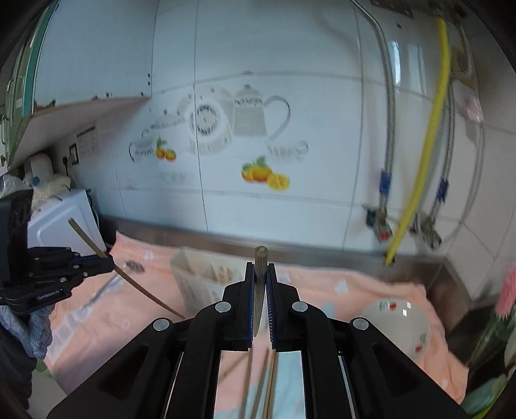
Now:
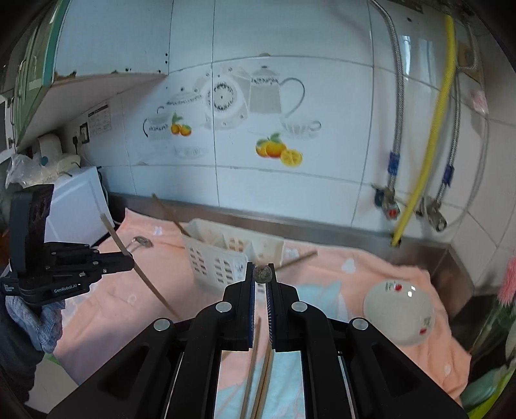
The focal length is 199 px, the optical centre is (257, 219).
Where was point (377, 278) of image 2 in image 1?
[370, 298]
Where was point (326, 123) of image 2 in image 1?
[313, 145]
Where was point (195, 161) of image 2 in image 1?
[182, 186]
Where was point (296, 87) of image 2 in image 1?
[281, 107]
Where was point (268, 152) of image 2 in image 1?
[254, 177]
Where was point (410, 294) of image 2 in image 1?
[404, 312]
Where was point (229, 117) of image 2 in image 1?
[213, 141]
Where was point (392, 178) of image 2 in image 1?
[384, 199]
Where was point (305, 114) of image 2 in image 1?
[291, 136]
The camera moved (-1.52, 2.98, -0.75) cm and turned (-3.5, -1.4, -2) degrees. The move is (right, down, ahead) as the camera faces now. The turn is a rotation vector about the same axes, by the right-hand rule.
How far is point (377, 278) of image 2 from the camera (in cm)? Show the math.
In image 1: (370, 298)
Lens distortion: too large to triangulate
Estimated depth ≈ 39.9 cm
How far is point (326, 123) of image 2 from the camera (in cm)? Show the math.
In image 1: (313, 145)
Lens distortion: too large to triangulate
Estimated depth ≈ 33.3 cm
